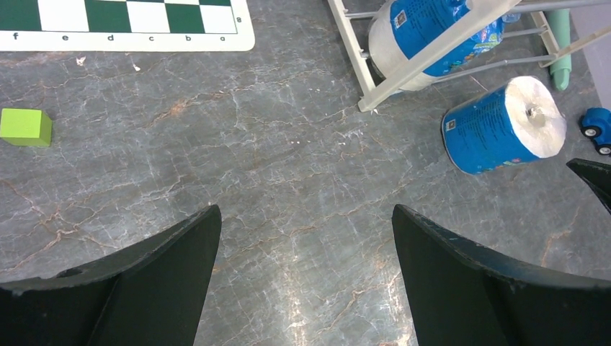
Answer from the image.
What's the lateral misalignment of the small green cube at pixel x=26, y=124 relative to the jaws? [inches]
Left by 8.9 inches.
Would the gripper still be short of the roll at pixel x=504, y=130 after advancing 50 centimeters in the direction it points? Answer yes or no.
No.
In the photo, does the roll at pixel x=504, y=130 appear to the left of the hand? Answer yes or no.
No.
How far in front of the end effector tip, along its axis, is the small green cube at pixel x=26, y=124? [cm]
Roughly 11.0 centimeters.
